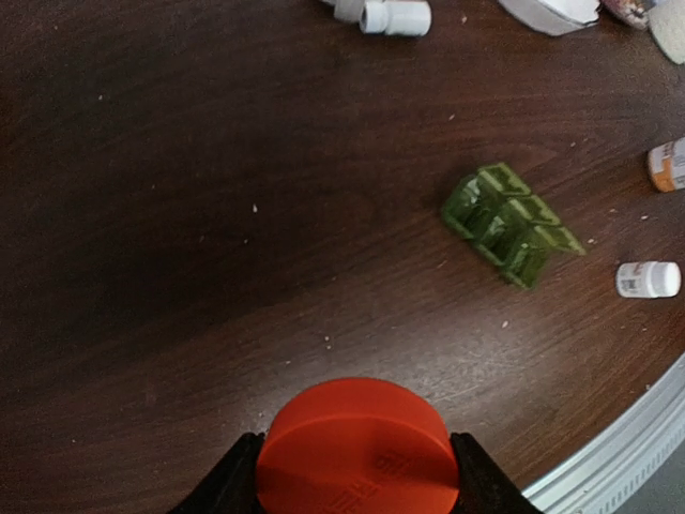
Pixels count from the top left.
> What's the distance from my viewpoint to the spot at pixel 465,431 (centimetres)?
24.0 cm
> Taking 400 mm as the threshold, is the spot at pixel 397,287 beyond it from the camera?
no
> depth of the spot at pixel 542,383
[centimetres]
25.6 cm
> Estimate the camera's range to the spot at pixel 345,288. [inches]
9.1 in
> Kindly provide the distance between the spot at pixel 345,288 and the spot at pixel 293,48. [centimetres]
18.0 cm
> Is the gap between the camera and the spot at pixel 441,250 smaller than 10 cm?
no
